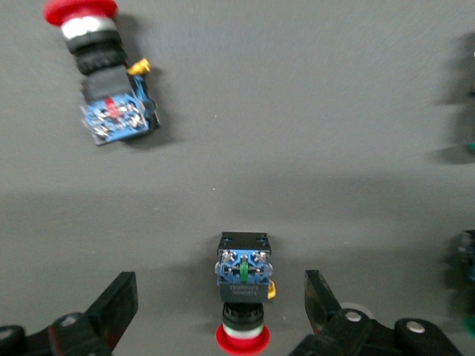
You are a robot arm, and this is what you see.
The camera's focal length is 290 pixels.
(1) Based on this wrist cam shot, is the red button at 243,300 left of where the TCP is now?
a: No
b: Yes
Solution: a
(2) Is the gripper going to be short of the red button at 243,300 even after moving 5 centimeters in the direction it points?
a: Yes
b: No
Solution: b
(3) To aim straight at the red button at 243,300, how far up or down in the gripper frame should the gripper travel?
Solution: 1.8 centimeters down
